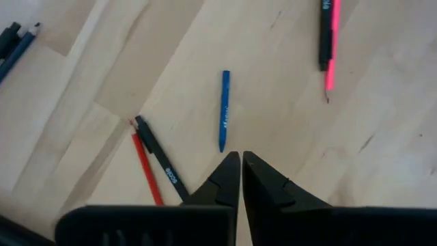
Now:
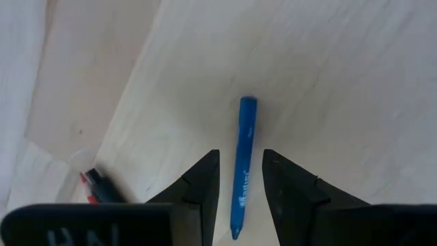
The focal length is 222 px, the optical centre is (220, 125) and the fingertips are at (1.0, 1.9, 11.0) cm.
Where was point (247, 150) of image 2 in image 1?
[226, 96]
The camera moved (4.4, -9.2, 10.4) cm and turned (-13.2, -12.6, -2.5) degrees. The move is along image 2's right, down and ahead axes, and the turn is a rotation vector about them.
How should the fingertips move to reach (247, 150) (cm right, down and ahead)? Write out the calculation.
In image 1: (226, 96)
Lens distortion: small
Without the rotation = (226, 96) rotated by (13.2, 12.6, 2.5) degrees = (281, 41)
Disparity in y = 41 - 150 = -109 px
Pixels from centre = 41 - 125 = -84 px
Depth = (focal length × move down - pixels from centre × move ahead) / disparity = (222 × (-9.2) - (-84) × 10.4) / (-109) = (-2042.4 - (-873.6)) / (-109) = -1168.8 / (-109) = 10.7 cm
Right of the camera = (x - centre x) × depth / focal length = (247 - 220) × 10.7 / 222 = 1.3 cm
Down from the camera = (y - centre y) × depth / focal length = (150 - 125) × 10.7 / 222 = 1.2 cm
From the fingertips = (right, down, depth) - fingertips = (1.3, 1.2, 10.7) - (1.0, 1.9, 11.0) = (0.3, -0.7, -0.3) cm
Is that point where the fingertips would close? yes
